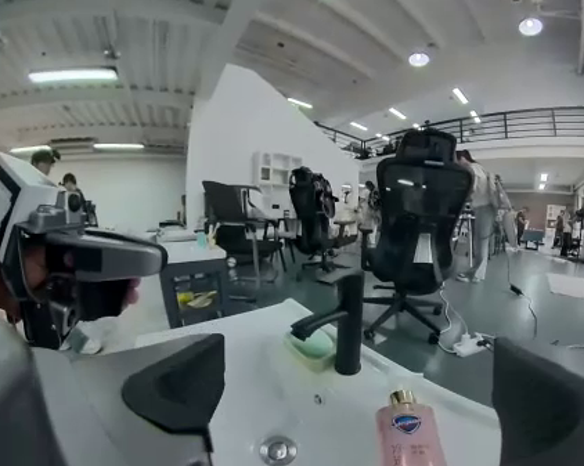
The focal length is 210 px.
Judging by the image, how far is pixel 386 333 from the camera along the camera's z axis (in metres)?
1.154

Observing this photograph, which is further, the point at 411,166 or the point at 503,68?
the point at 503,68

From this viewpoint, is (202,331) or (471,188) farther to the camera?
(471,188)

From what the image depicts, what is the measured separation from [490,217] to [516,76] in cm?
542.5

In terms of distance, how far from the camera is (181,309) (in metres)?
1.344

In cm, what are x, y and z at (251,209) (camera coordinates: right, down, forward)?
(-55.7, -31.6, 291.2)

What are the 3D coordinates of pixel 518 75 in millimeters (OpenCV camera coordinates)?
(5498, -4387, 2655)

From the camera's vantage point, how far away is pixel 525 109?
2.725 m

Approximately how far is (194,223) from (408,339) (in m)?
3.134

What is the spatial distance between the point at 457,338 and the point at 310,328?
4.320ft

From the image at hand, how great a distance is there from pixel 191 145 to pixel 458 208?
343.3cm

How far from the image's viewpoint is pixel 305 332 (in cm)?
26.3

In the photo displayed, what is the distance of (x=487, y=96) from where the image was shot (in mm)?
3681

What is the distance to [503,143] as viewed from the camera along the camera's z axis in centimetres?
332.9

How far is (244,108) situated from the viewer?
12.378 ft

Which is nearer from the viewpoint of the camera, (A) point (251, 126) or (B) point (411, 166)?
(B) point (411, 166)

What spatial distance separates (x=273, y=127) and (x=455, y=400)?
4768 millimetres

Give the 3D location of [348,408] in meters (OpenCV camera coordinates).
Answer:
(0.067, 0.259, 0.246)

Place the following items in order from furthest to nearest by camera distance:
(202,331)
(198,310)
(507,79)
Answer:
(507,79)
(198,310)
(202,331)

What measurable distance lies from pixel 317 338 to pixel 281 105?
490.9 centimetres

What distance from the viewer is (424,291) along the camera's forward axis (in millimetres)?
978

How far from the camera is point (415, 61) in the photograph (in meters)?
4.043

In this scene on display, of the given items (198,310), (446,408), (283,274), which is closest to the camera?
(446,408)
